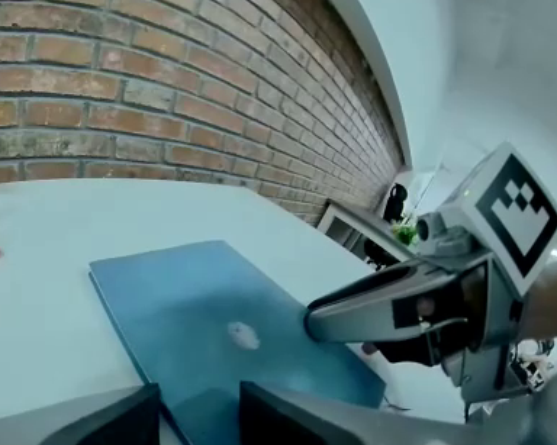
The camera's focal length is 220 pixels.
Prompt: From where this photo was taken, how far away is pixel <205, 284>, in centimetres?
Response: approximately 14.2cm

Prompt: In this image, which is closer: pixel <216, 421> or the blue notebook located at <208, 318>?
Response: pixel <216, 421>

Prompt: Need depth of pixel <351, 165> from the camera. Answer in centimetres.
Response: approximately 148.4cm

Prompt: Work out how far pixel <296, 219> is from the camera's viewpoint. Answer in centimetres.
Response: approximately 52.9cm

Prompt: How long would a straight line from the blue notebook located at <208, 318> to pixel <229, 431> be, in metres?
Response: approximately 0.067m

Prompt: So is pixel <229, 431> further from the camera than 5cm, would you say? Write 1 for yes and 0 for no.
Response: 1

